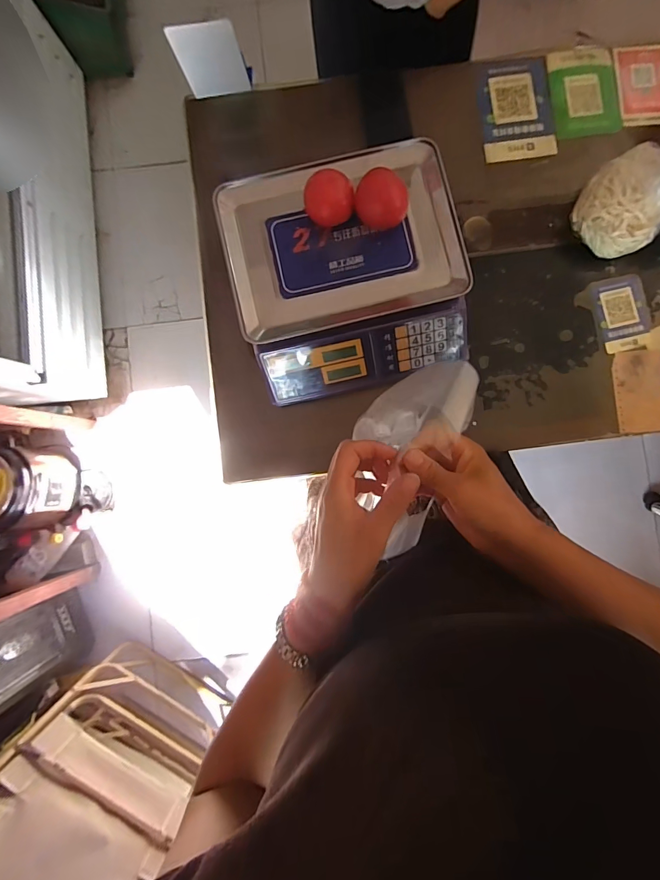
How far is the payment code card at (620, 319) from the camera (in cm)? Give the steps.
Edge pixels: (611, 279), (631, 350)
Actual size ≈ 12.5 cm
Size in pixels = √((631 − 611)² + (350 − 279)²) = 74 px
Focal length ≈ 400 px
Distance = focal length × actual size / size in pixels = 400 × 12.5 / 74 = 67.6 cm
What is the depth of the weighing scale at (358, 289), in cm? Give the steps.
Edge pixels: (233, 299), (464, 244)
Actual size ≈ 36.0 cm
Size in pixels = √((464 − 233)² + (299 − 244)²) = 237 px
Distance = focal length × actual size / size in pixels = 400 × 36.0 / 237 = 60.8 cm
